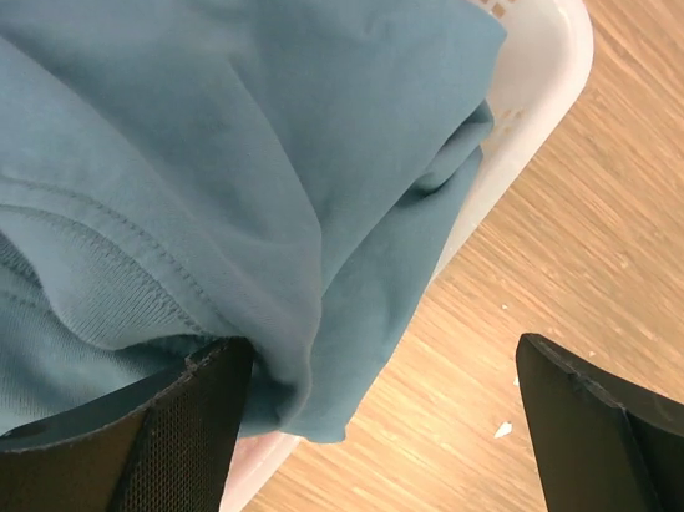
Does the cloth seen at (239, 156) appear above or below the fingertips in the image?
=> above
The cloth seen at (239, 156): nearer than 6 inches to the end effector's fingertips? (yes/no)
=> yes
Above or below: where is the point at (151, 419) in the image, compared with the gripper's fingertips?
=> below
